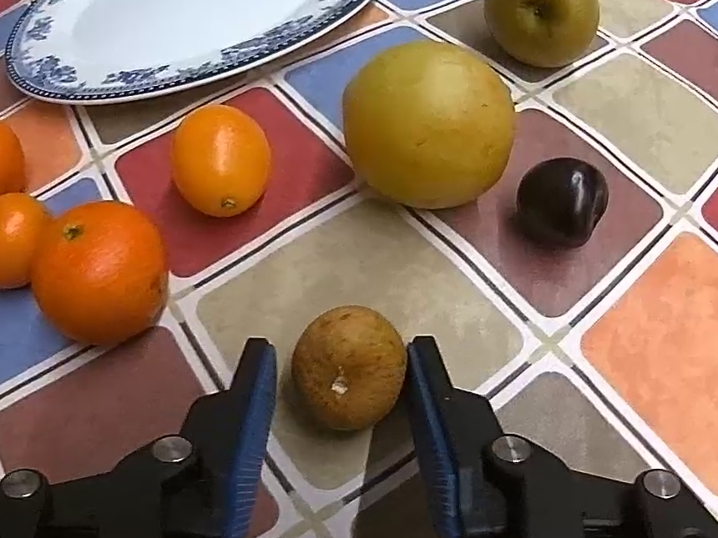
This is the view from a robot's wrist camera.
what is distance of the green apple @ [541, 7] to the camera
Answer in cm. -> approx. 17.7 cm
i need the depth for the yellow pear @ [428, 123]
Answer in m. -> approx. 0.130 m
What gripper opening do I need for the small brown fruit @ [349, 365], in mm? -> approx. 27 mm
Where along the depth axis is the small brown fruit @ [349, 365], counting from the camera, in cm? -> approx. 10.8 cm
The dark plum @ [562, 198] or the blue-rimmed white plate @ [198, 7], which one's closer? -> the dark plum
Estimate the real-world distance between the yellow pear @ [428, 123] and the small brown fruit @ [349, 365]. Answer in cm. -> approx. 6.3 cm
